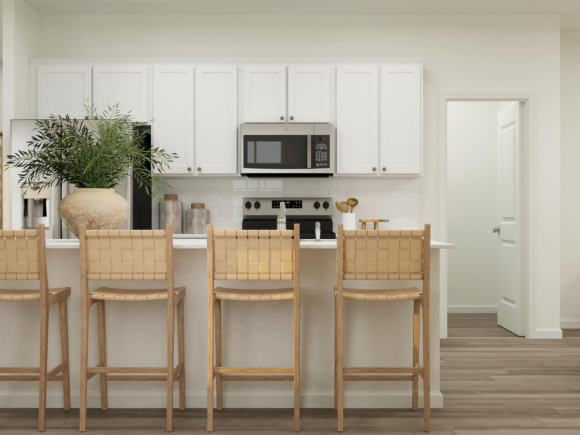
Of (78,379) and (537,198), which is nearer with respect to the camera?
(78,379)

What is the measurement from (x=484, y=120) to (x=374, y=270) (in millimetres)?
3892

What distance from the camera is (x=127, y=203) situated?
2.81 meters

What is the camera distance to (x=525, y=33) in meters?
4.25

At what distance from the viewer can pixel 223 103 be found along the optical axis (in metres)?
4.14

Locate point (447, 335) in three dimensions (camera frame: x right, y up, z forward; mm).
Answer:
(1488, -1114, 4341)

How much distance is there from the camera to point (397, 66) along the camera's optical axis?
13.4 feet

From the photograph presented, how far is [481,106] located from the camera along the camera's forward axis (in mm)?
5362

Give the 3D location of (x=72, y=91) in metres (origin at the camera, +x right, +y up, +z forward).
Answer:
(-1.92, 1.11, 4.17)

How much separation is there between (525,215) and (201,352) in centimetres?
325

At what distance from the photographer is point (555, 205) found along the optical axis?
4.23 meters

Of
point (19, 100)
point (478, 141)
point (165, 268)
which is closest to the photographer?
point (165, 268)

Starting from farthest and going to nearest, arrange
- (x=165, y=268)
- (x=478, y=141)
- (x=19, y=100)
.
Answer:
(x=478, y=141)
(x=19, y=100)
(x=165, y=268)

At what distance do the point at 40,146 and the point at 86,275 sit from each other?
1.97 m

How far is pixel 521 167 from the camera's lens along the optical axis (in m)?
4.34

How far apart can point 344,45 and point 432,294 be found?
265 centimetres

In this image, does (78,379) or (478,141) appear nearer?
(78,379)

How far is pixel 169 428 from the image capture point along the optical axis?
2312 millimetres

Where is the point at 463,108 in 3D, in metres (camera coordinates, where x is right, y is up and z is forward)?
(2.03, 1.27, 5.36)

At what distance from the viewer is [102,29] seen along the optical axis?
4.36 meters

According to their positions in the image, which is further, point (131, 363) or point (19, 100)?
point (19, 100)

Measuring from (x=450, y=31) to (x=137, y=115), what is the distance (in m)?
2.97

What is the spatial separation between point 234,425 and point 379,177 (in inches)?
102
